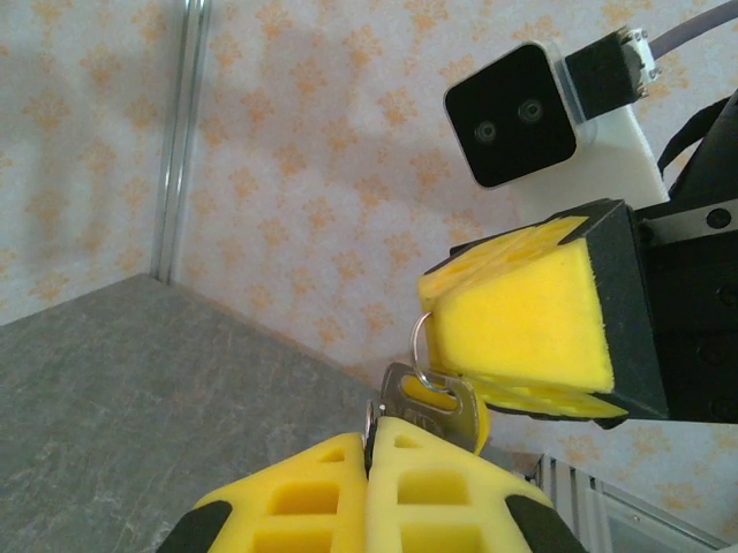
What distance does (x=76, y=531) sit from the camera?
40.8 centimetres

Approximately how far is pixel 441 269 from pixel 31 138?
0.617m

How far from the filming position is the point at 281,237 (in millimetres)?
750

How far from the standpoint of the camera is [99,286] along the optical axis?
74.1cm

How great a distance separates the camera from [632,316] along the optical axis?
111 mm

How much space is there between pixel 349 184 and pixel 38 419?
1.594 feet

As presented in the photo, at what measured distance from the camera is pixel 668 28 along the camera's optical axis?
0.492 m

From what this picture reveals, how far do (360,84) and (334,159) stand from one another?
111 millimetres

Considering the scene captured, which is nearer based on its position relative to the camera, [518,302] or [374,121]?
[518,302]

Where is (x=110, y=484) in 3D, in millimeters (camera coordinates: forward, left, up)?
(456, 257, -210)

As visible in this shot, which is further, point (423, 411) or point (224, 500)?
point (423, 411)

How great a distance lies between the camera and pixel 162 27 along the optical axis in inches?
25.49

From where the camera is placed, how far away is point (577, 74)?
15.1cm

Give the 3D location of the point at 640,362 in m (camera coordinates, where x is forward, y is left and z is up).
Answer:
(0.109, -0.067, -0.021)

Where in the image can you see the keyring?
(429, 403)

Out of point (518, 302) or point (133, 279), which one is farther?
point (133, 279)

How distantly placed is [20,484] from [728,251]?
0.567 metres

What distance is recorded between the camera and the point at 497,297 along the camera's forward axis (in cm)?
9.8
